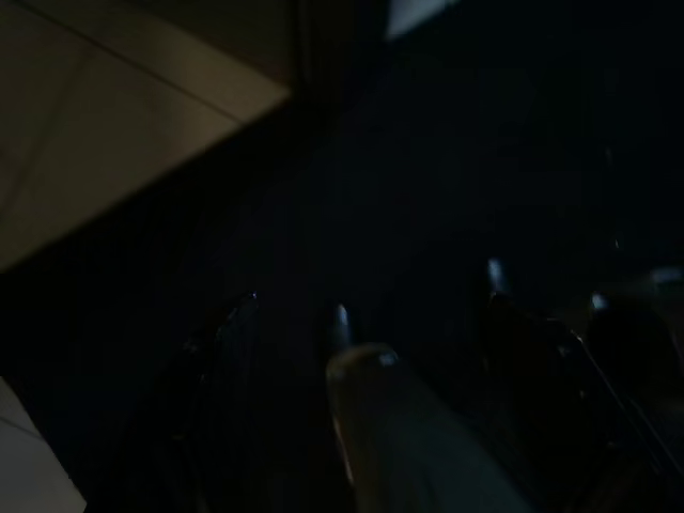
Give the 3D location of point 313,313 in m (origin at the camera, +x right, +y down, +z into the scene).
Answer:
(-0.047, 0.084, 0.664)

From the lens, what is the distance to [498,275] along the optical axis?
0.648m

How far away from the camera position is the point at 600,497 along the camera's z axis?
65 mm

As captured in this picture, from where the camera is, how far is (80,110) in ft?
2.499

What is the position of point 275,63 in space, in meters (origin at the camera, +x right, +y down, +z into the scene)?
(-0.110, -0.308, 0.688)

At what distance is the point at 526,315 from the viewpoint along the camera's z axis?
94 millimetres

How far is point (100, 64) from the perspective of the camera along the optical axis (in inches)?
29.93

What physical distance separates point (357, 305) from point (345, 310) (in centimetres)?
1.9

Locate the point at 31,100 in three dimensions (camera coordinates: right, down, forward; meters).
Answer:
(-0.554, -0.278, 0.770)

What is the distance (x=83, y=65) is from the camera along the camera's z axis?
0.764m

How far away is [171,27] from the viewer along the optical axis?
0.739m

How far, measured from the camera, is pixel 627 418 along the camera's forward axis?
6.6 cm

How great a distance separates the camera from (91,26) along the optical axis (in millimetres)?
765
